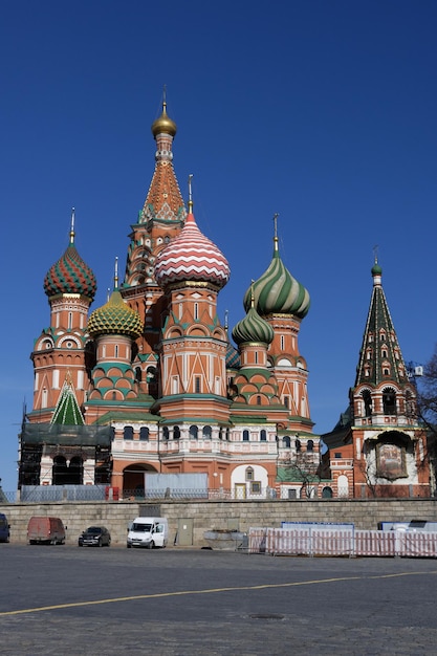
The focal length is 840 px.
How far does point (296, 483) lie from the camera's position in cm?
5834

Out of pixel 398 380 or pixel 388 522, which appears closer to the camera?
pixel 388 522

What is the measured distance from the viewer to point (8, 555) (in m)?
26.1

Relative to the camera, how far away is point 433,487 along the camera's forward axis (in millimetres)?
58906

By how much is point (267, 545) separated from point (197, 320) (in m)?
29.4

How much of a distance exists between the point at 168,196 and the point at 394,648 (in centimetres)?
6398

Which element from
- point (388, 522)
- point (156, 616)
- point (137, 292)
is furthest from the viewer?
point (137, 292)

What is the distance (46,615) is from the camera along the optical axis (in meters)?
10.7

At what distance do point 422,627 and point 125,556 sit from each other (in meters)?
18.1

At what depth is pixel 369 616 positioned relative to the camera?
36.9ft

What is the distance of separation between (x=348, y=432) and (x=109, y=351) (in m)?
18.2

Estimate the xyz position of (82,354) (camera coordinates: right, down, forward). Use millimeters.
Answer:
(-10344, 2029, 63719)

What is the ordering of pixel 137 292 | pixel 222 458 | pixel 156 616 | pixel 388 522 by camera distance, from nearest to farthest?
pixel 156 616 < pixel 388 522 < pixel 222 458 < pixel 137 292

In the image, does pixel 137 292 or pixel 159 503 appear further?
pixel 137 292

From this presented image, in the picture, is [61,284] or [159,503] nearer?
[159,503]

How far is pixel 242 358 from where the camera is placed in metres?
63.6

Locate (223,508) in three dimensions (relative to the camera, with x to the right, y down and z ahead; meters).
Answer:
(0.26, 8.82, 40.94)

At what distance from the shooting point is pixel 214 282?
59688mm

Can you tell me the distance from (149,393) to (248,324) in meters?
9.13

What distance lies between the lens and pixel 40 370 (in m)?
64.6

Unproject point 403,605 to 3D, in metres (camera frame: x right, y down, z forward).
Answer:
(2.85, 4.26, 12.88)

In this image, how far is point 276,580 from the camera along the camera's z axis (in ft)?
58.0

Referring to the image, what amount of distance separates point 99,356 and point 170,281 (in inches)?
302
